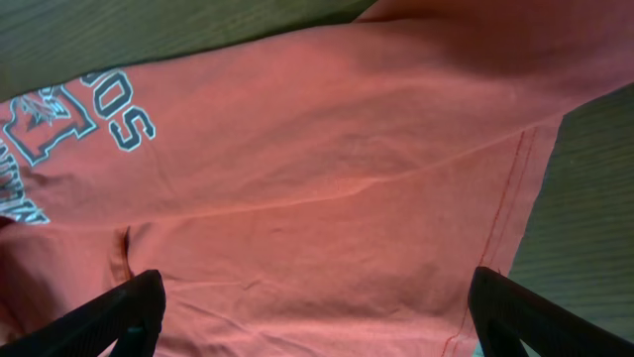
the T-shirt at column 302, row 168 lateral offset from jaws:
left by 0.01 m
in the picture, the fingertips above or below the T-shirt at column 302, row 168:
below
